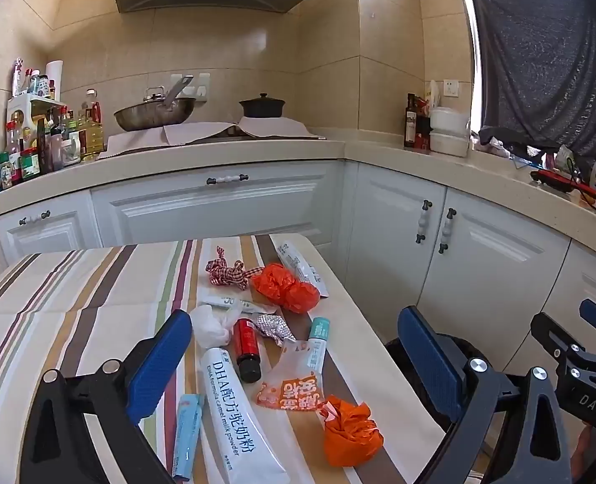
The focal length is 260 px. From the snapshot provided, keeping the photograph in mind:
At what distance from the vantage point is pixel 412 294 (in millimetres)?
700

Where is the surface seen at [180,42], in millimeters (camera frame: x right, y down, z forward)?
(-545, -931, 822)

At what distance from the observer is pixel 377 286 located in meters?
0.84

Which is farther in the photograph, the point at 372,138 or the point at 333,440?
the point at 372,138

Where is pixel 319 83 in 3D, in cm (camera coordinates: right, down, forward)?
(10.4, -74.4, 103.4)

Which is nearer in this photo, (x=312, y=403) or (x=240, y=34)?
(x=312, y=403)

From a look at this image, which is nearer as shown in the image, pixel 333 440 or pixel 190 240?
pixel 333 440

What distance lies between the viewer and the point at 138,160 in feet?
1.73

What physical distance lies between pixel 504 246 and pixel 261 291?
1.701 ft

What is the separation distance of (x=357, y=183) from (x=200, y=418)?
2.609ft

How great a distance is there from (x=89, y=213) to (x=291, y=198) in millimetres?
614

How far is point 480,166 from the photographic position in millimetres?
836

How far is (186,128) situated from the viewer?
2.195ft

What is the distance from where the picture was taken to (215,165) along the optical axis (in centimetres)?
64.5

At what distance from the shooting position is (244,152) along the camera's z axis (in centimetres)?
66.1

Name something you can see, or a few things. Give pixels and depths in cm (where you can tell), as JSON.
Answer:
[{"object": "bench", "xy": [61, 294]}, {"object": "white tube", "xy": [240, 415], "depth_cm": 15.9}]

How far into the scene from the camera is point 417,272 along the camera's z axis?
0.67 metres

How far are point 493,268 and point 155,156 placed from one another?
2.813ft
